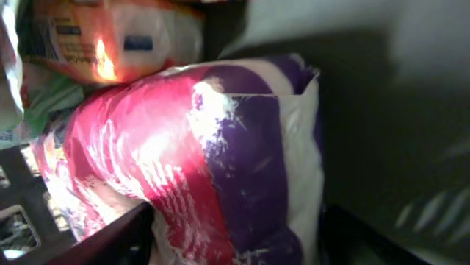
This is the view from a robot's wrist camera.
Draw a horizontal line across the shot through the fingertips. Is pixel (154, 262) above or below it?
Below.
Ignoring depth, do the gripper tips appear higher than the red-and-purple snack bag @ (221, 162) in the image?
No.
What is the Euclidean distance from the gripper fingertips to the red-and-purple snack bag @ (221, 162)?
4.4 centimetres.
